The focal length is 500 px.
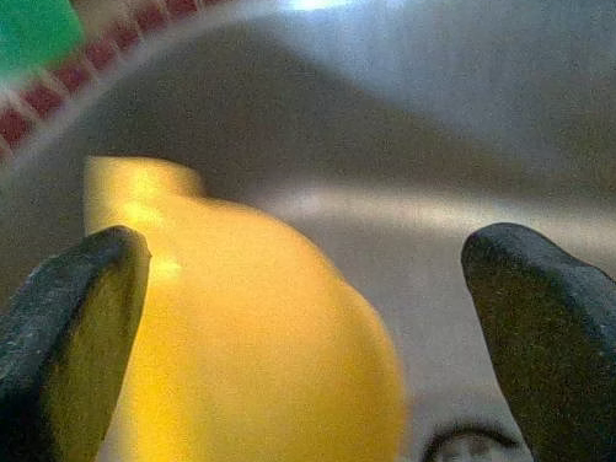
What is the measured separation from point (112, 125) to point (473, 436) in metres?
0.229

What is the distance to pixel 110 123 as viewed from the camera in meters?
0.241

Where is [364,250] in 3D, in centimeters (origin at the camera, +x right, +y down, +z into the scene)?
(3.4, 1.1, 30.9)

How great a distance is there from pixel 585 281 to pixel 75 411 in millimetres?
72

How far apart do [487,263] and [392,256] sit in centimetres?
21.0

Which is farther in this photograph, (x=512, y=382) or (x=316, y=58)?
(x=316, y=58)

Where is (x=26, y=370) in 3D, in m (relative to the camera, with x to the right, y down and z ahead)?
(-0.033, 0.016, 0.056)

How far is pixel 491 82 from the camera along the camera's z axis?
9.02 inches

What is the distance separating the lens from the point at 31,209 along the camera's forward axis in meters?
0.209

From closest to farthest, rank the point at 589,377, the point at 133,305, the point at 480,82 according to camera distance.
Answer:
1. the point at 589,377
2. the point at 133,305
3. the point at 480,82

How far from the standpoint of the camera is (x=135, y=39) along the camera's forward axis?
25.1 centimetres

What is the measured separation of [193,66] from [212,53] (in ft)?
0.040

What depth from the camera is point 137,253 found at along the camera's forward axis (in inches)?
3.58

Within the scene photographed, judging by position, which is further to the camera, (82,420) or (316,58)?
(316,58)

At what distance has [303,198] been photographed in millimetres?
313

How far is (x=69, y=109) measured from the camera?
8.84 inches

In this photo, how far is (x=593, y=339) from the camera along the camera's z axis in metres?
0.066

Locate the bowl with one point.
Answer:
(251, 361)
